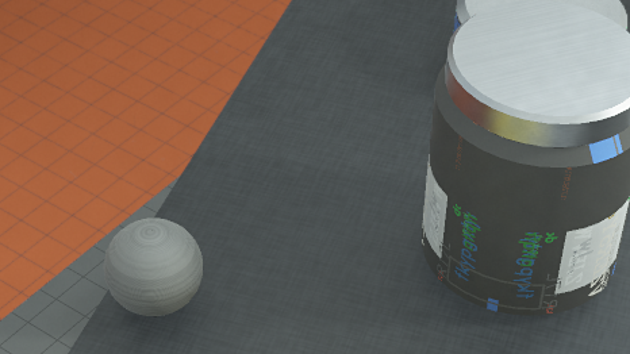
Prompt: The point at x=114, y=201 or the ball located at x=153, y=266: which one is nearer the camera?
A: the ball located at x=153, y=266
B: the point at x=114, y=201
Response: A: the ball located at x=153, y=266

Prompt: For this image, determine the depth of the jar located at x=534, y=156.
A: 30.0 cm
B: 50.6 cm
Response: B: 50.6 cm

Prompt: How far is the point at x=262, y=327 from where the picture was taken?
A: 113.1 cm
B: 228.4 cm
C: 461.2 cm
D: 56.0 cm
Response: D: 56.0 cm

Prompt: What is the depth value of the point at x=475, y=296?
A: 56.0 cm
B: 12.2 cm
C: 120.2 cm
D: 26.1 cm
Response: A: 56.0 cm

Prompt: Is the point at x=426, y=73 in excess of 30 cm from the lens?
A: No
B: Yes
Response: B: Yes

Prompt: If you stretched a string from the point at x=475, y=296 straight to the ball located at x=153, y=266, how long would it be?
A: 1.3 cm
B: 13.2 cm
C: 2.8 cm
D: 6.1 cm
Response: B: 13.2 cm

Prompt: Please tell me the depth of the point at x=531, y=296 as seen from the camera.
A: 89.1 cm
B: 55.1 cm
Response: B: 55.1 cm

